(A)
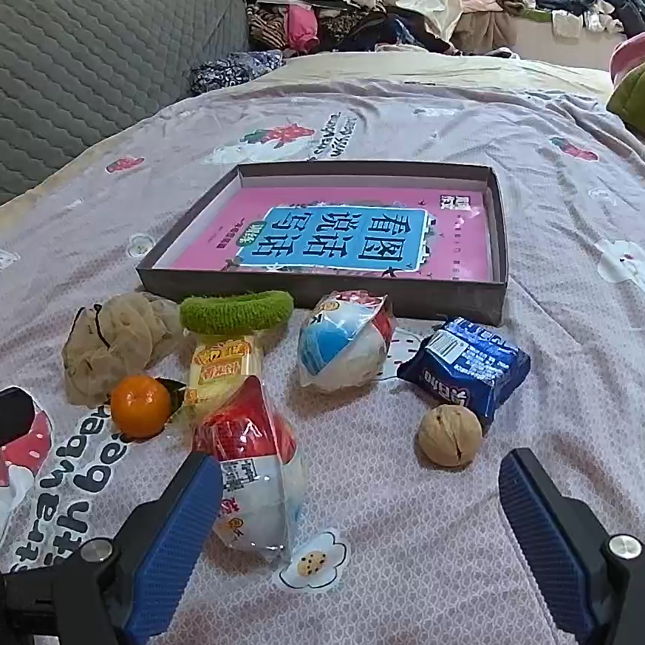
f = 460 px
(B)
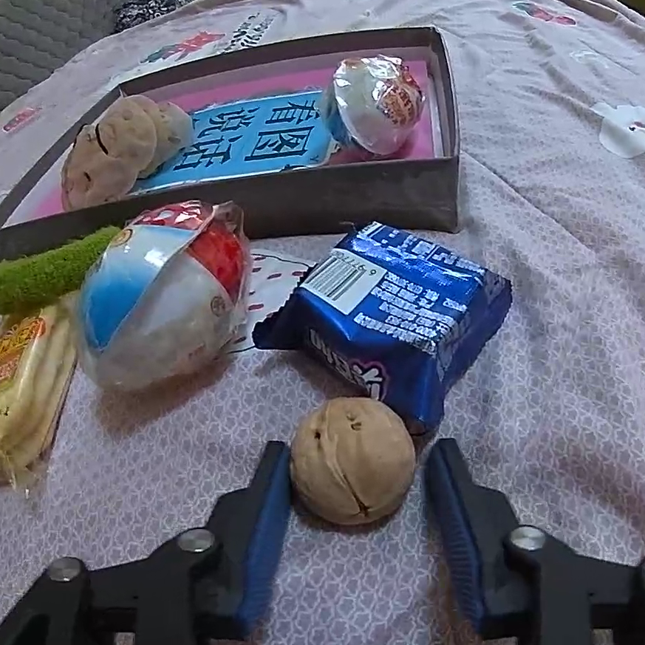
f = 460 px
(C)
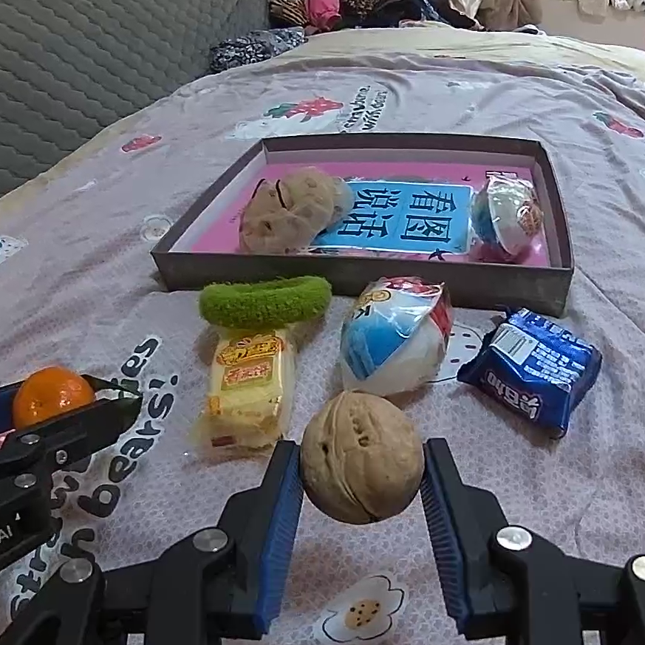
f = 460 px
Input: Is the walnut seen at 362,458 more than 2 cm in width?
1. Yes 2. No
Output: 1
